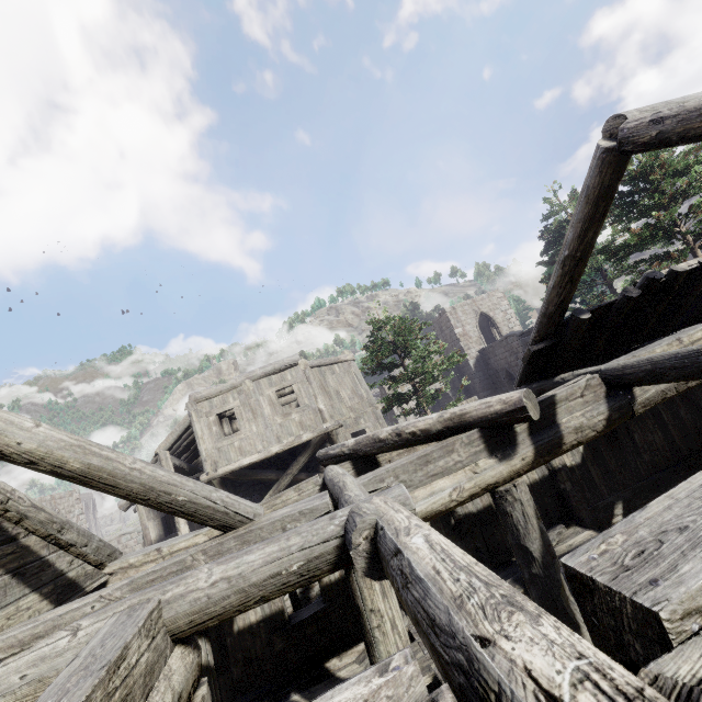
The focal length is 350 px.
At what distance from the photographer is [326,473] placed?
20.9 feet

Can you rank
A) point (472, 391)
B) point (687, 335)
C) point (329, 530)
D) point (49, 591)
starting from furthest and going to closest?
1. point (472, 391)
2. point (687, 335)
3. point (49, 591)
4. point (329, 530)

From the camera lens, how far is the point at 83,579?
18.4ft

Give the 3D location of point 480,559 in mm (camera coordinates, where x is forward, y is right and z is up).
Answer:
(7137, 2643, -4249)

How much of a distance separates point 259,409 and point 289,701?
28.6 feet

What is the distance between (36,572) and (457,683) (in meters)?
6.32

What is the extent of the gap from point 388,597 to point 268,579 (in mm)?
2301

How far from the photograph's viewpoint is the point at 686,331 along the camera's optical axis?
6027 mm

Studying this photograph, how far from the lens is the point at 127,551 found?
24609mm

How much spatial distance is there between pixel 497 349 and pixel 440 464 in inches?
977

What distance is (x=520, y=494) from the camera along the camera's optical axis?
194 inches

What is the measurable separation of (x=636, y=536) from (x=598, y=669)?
623 mm

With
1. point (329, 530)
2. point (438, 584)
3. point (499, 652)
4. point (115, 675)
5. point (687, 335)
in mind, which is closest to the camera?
point (499, 652)

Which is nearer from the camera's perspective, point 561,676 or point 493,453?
point 561,676

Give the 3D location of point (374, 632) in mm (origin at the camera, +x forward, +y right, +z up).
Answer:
(4281, 288, -3432)

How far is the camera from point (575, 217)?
5.37 metres

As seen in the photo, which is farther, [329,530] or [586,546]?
[329,530]

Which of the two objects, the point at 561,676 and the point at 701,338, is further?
the point at 701,338

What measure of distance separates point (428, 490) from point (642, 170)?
14797 millimetres

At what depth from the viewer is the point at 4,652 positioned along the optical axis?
377 centimetres

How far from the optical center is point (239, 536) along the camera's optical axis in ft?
14.1

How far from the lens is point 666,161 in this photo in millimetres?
12734

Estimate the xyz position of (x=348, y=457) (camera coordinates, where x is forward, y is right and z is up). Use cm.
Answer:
(724, -6, -221)
